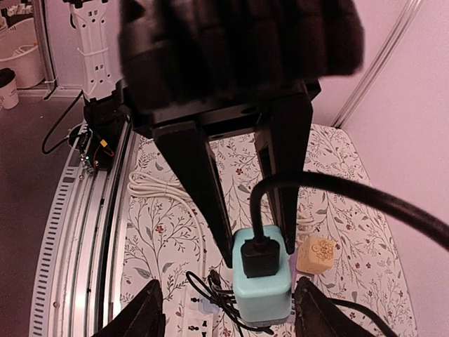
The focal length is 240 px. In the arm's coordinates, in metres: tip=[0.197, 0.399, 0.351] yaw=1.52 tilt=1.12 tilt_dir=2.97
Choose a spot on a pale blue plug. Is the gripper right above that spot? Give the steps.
Pale blue plug: at (262, 298)
Where the gripper would land: (228, 290)
Gap right in the picture ~ 0.014 m
Gap up in the picture ~ -0.004 m
Picture right, in the arm's axes = (cos(yaw), sin(yaw)) = (cos(1.52), sin(1.52)) = (0.051, 0.999)
Picture up, in the arm's axes = (-sin(yaw), cos(yaw)) = (-0.999, 0.051)
Move = gap right * picture right + gap up * picture up = 0.014 * (0.051, 0.999) + (-0.004) * (-0.999, 0.051) = (0.005, 0.014) m
Goal = tip + move = (0.197, 0.399) + (0.005, 0.014) = (0.202, 0.413) m
Length of the move = sqrt(0.005**2 + 0.014**2) = 0.015 m
Lined up (within 0.02 m)? 0.015 < 0.02, so yes
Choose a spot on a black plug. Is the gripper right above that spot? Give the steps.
Black plug: at (259, 254)
Where the gripper would land: (228, 290)
Gap right in the picture ~ 0.008 m
Gap up in the picture ~ 0.010 m
Picture right, in the arm's axes = (cos(yaw), sin(yaw)) = (cos(1.52), sin(1.52)) = (0.051, 0.999)
Picture up, in the arm's axes = (-sin(yaw), cos(yaw)) = (-0.999, 0.051)
Move = gap right * picture right + gap up * picture up = 0.008 * (0.051, 0.999) + 0.010 * (-0.999, 0.051) = (-0.010, 0.009) m
Goal = tip + move = (0.197, 0.399) + (-0.010, 0.009) = (0.187, 0.408) m
Length of the move = sqrt((-0.010)**2 + 0.009**2) = 0.013 m
Lined up (within 0.02 m)? 0.013 < 0.02, so yes
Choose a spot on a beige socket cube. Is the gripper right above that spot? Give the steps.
Beige socket cube: at (316, 254)
Where the gripper would land: (228, 290)
Gap right in the picture ~ 0.226 m
Gap up in the picture ~ 0.103 m
Picture right, in the arm's axes = (cos(yaw), sin(yaw)) = (cos(1.52), sin(1.52)) = (0.051, 0.999)
Picture up, in the arm's axes = (-sin(yaw), cos(yaw)) = (-0.999, 0.051)
Move = gap right * picture right + gap up * picture up = 0.226 * (0.051, 0.999) + 0.103 * (-0.999, 0.051) = (-0.091, 0.231) m
Goal = tip + move = (0.197, 0.399) + (-0.091, 0.231) = (0.106, 0.630) m
Length of the move = sqrt((-0.091)**2 + 0.231**2) = 0.248 m
Lined up (within 0.02 m)? 0.248 >= 0.02, so no
